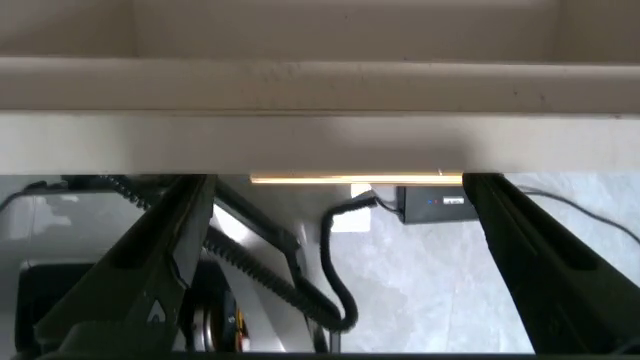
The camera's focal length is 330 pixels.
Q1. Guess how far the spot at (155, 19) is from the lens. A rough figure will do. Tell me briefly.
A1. Roughly 25 centimetres from the viewpoint.

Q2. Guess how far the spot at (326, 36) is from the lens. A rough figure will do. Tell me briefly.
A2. Roughly 26 centimetres from the viewpoint.

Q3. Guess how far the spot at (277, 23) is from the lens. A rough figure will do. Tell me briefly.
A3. Roughly 26 centimetres from the viewpoint.

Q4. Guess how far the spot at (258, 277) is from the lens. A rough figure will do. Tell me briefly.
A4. Roughly 43 centimetres from the viewpoint.

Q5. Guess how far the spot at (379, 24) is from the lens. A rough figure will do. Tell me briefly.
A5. Roughly 26 centimetres from the viewpoint.

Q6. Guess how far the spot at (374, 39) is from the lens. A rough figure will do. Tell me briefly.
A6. Roughly 26 centimetres from the viewpoint.

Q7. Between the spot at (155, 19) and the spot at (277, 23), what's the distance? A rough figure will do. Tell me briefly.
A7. Best guess: 9 centimetres.

